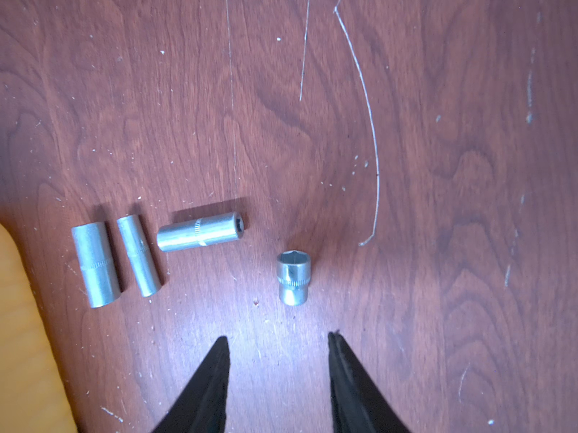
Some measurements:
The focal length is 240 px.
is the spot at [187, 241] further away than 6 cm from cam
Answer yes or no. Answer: yes
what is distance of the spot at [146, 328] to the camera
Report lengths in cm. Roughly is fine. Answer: It's 16 cm away.
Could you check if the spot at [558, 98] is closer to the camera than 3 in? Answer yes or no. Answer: no
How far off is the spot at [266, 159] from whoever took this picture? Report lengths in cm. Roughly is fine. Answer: 13 cm.
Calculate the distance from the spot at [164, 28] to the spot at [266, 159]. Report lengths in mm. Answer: Around 90 mm, point to point.
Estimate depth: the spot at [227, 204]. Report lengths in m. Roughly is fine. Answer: Depth: 0.14 m.
